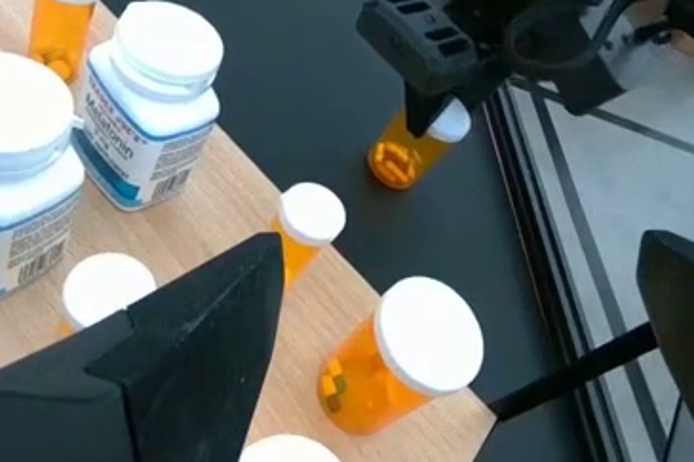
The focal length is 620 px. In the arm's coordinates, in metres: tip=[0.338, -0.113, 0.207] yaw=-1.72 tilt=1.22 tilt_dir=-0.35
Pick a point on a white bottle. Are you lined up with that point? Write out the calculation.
White bottle: pixel (151, 105)
Where the gripper would land, going straight down: (257, 450)
Gap right in the image ≈ -0.064 m
Gap up in the image ≈ 0.114 m
Image right, in the arm's axes = (cos(yaw), sin(yaw)) = (cos(-1.72), sin(-1.72)) = (-0.149, -0.989)
Image up, in the arm's axes = (-sin(yaw), cos(yaw)) = (0.989, -0.149)
Move = gap right * image right + gap up * image up = -0.064 * (-0.149, -0.989) + 0.114 * (0.989, -0.149) = (0.122, 0.046) m
Target = tip + move = (0.338, -0.113) + (0.122, 0.046) = (0.460, -0.067) m
Distance to move = sqrt(0.122^2 + 0.046^2) = 0.130 m
Lined up (within 0.02 m)? 0.130 >= 0.02, so no
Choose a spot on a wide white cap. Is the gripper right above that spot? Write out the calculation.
Wide white cap: pixel (107, 282)
Where the gripper would land, going straight down: (257, 450)
Gap right in the image ≈ -0.054 m
Gap up in the image ≈ 0.039 m
Image right, in the arm's axes = (cos(yaw), sin(yaw)) = (cos(-1.72), sin(-1.72)) = (-0.149, -0.989)
Image up, in the arm's axes = (-sin(yaw), cos(yaw)) = (0.989, -0.149)
Move = gap right * image right + gap up * image up = -0.054 * (-0.149, -0.989) + 0.039 * (0.989, -0.149) = (0.047, 0.048) m
Target = tip + move = (0.338, -0.113) + (0.047, 0.048) = (0.385, -0.065) m
Distance to move = sqrt(0.047^2 + 0.048^2) = 0.067 m
Lined up (within 0.02 m)? 0.067 >= 0.02, so no
